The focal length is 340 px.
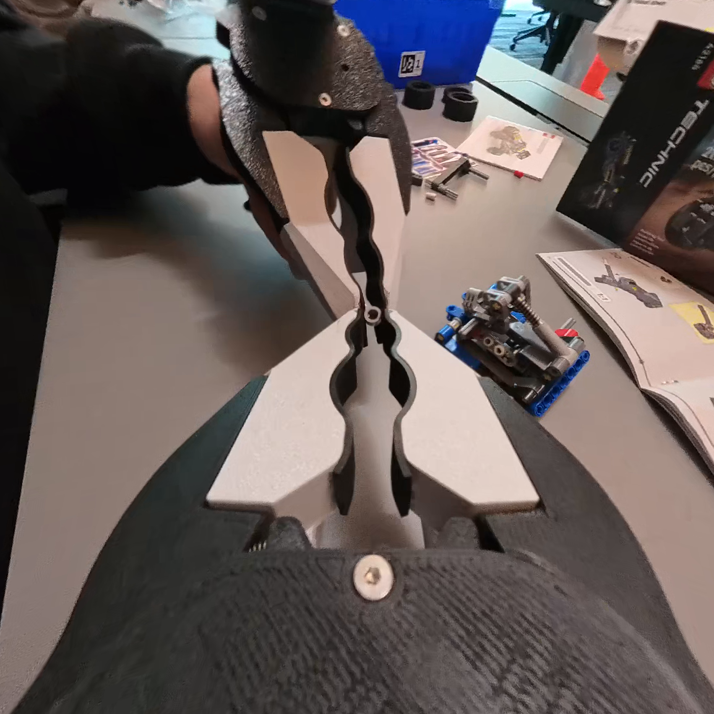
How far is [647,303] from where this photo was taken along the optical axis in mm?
239

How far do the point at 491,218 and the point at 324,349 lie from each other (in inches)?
11.02

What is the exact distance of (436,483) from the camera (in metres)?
0.067

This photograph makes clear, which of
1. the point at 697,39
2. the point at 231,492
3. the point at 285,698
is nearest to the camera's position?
the point at 285,698

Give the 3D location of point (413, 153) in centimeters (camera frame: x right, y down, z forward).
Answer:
(6.7, -23.8, 38.0)

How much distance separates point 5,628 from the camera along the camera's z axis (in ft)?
0.442

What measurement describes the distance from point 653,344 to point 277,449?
0.261 meters

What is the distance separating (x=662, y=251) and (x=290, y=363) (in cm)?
33.5

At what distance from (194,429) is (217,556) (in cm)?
13.7

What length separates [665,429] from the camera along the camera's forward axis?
0.629 ft

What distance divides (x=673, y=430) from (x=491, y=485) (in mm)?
204

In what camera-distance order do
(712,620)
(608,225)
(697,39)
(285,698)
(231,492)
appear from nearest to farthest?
(285,698) → (231,492) → (712,620) → (697,39) → (608,225)

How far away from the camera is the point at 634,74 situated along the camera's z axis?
227 millimetres

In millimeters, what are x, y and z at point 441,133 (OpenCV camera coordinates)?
(110, -291, 419)

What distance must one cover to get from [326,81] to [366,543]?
0.213 meters

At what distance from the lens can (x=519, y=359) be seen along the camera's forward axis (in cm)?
18.6

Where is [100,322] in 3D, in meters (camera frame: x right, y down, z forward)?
(-0.159, -0.022, 0.217)

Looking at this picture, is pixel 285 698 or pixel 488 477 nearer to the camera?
pixel 285 698

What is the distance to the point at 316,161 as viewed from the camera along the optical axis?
0.153 meters

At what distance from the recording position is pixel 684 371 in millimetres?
213

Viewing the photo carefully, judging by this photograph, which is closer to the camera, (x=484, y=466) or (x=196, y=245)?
(x=484, y=466)

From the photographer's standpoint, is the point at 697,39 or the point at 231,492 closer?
the point at 231,492

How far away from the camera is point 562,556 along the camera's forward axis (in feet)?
0.183
